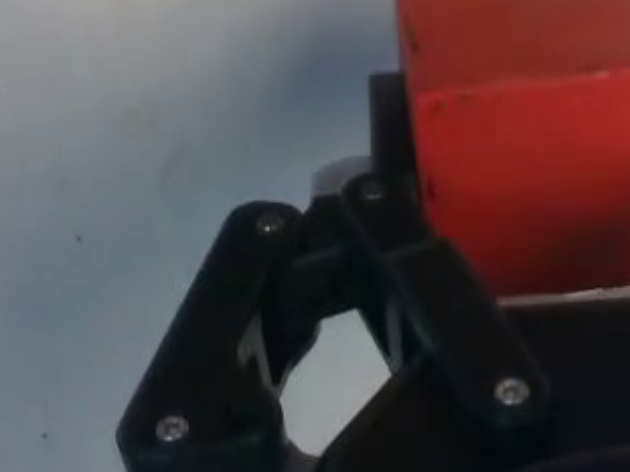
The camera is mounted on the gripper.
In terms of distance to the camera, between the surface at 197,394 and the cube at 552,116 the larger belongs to the cube at 552,116.
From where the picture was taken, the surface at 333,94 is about 32 cm away.
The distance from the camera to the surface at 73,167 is 32 cm.
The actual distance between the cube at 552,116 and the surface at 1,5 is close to 16 cm.
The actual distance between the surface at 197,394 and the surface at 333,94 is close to 18 cm.
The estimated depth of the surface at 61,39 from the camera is 30 cm.
